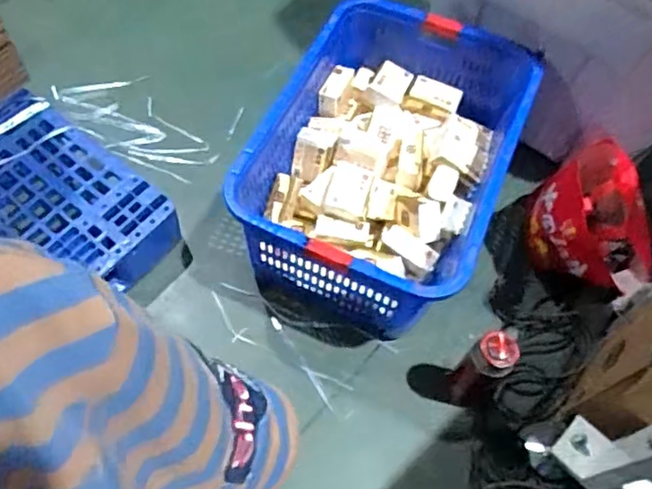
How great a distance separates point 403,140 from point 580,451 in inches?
28.84

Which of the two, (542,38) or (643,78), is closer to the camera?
(643,78)

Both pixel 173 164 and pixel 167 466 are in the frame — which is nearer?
pixel 167 466

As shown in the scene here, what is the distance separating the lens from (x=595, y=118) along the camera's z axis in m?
1.436

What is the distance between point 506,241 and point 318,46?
68.6cm

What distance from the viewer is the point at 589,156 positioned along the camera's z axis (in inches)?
53.49

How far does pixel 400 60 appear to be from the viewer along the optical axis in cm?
155.1

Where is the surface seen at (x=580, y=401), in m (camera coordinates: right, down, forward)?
(0.529, 0.327, 1.353)

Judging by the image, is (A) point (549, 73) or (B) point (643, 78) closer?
(B) point (643, 78)

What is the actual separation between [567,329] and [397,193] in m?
0.483

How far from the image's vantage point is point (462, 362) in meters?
1.401

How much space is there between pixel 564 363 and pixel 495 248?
0.310 meters

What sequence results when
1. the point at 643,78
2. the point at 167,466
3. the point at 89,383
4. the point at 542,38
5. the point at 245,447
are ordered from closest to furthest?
the point at 89,383 → the point at 167,466 → the point at 245,447 → the point at 643,78 → the point at 542,38

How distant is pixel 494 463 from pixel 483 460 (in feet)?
0.071

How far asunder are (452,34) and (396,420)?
90.6 cm

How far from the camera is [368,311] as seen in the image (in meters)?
1.346

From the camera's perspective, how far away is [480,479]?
1.306 m

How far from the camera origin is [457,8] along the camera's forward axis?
1551 mm

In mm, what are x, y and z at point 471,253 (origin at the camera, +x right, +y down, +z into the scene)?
(264, 13, 1146)

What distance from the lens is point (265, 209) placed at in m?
1.396

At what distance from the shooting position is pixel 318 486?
1322mm

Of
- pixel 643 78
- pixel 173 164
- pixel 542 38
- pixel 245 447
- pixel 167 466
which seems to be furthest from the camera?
pixel 173 164

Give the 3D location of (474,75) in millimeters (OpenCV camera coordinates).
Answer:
(359, -418, 1498)
